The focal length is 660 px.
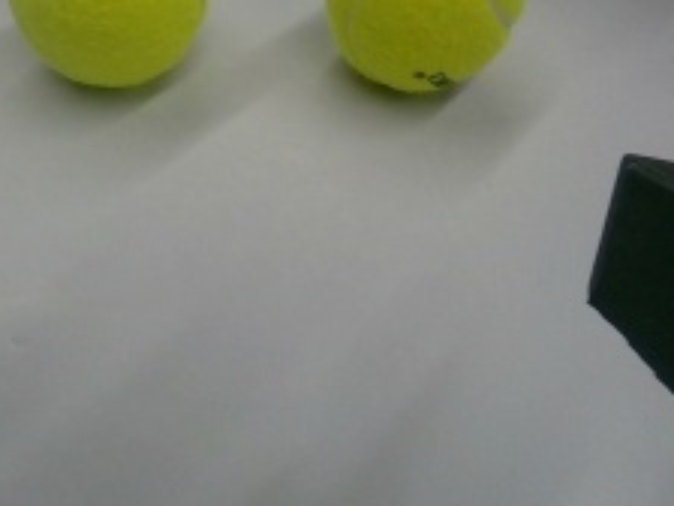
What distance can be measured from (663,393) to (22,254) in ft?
0.581

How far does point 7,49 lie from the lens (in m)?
0.228

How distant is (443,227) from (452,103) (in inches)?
2.37

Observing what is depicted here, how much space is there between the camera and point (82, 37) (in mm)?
189

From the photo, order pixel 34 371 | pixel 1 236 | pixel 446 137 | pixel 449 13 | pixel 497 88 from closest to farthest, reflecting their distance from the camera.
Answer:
pixel 34 371, pixel 1 236, pixel 449 13, pixel 446 137, pixel 497 88

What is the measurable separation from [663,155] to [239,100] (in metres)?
0.149

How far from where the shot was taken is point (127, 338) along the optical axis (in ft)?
0.551

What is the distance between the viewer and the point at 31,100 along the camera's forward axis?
0.215 m

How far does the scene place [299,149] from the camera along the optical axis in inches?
8.62

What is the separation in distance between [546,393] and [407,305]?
1.61 inches

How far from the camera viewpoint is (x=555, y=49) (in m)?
0.274

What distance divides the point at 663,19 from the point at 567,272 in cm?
16.0

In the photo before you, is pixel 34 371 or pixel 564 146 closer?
pixel 34 371

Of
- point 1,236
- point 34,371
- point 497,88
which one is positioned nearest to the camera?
point 34,371

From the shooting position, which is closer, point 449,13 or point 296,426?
point 296,426

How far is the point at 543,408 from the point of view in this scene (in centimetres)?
17.6

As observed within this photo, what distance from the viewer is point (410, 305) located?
188mm

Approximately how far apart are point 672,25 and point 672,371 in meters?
0.260

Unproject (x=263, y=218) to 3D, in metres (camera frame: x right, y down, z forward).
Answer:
(-0.023, -0.011, 0.199)

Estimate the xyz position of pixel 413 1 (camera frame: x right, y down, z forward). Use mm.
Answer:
(23, -77, 201)

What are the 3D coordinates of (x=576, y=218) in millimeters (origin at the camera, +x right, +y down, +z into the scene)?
(74, -11, 218)

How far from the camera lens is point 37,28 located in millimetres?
190

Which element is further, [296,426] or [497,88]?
[497,88]
